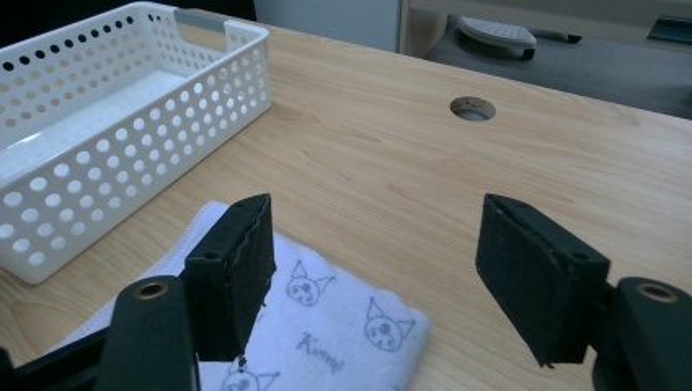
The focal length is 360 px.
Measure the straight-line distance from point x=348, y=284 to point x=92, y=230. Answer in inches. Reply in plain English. The Euclidean distance from point x=348, y=284 to point x=92, y=230 measures 8.0 in.
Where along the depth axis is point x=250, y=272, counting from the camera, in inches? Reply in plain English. Point x=250, y=272 sits 3.1 in from the camera.
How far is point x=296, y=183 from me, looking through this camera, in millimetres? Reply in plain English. The distance from the camera to point x=296, y=183 is 314 mm.
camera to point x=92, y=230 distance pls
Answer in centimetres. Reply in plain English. Point x=92, y=230 appears at a camera distance of 26.6 cm.
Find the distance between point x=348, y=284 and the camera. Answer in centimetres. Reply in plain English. The camera sees point x=348, y=284 at a depth of 20.8 cm.
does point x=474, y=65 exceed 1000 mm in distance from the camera Yes
